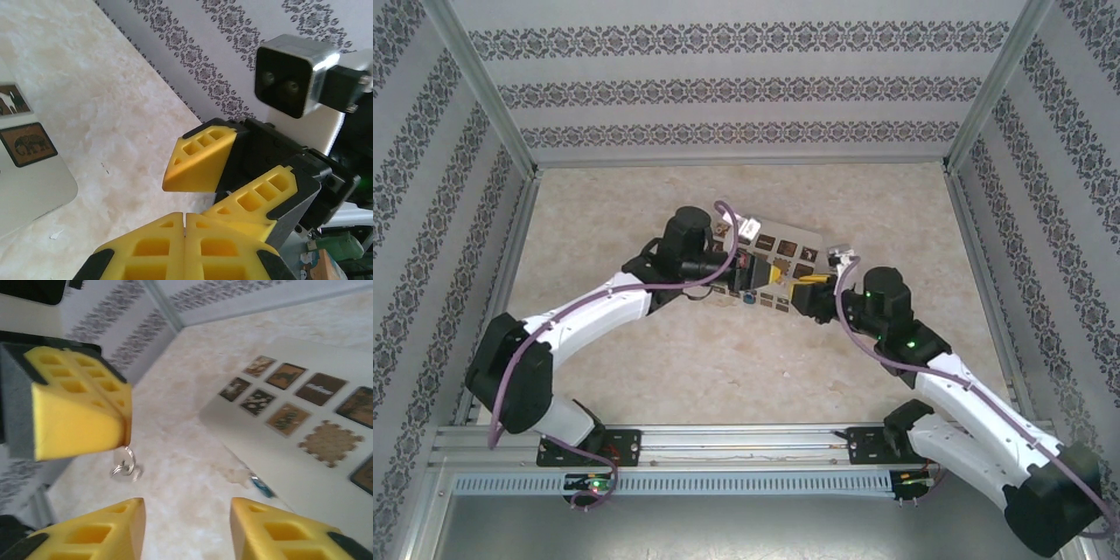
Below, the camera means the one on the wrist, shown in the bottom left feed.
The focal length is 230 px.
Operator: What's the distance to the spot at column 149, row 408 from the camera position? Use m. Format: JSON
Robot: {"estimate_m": 0.614}
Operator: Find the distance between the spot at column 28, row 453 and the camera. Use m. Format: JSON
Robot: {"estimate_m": 0.103}
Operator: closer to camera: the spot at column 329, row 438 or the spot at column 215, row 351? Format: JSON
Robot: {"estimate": "spot at column 329, row 438"}
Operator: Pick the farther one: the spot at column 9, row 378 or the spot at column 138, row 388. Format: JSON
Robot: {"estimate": "spot at column 138, row 388"}
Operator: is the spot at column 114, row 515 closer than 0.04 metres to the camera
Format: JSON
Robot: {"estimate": false}
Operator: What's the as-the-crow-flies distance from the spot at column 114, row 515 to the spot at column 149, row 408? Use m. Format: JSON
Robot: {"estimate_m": 0.550}
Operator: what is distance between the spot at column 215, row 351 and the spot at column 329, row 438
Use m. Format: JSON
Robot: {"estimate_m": 0.444}
